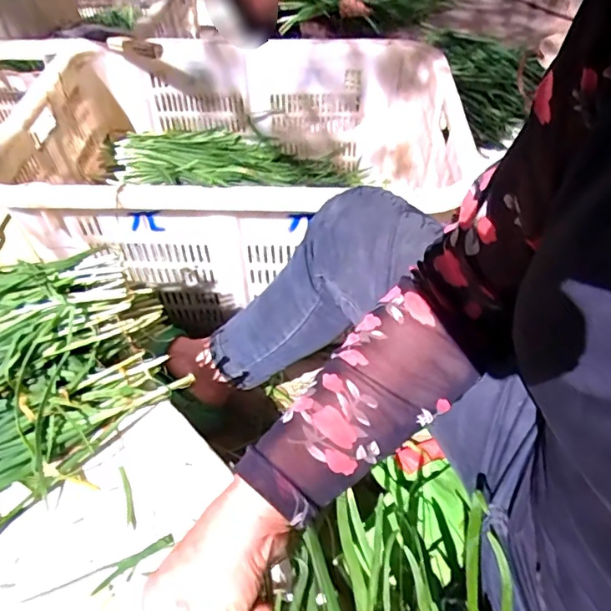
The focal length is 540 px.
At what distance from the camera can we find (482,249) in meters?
0.307

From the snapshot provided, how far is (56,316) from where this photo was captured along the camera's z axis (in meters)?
0.559

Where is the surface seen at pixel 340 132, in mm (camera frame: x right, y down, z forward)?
(73, -354, 1097)

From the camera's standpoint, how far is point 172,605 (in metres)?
0.316

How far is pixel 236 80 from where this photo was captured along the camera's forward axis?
1.016 meters

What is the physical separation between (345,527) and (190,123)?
90.2 centimetres

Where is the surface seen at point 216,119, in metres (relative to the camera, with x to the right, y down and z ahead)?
(-0.179, -0.373, 1.077)

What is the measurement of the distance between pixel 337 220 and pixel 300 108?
57.8cm

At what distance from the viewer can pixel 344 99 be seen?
41.44 inches

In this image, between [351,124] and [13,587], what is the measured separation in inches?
36.85

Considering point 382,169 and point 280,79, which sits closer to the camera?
point 280,79

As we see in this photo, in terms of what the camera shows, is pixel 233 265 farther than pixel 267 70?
No

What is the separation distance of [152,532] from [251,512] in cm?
25.0

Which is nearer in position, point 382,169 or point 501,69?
point 382,169

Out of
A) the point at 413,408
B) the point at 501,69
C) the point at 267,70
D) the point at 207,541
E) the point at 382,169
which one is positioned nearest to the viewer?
the point at 207,541

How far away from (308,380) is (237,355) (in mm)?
203

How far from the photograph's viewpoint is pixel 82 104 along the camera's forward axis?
0.952m

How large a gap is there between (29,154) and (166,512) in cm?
56.2

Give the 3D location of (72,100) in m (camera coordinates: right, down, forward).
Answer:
(-0.404, -0.355, 0.929)

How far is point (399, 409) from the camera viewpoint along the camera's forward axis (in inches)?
13.77

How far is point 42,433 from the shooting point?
1.823 ft

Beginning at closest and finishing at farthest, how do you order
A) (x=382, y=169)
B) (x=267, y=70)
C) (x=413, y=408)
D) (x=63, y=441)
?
(x=413, y=408) → (x=63, y=441) → (x=267, y=70) → (x=382, y=169)

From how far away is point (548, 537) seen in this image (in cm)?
29.6
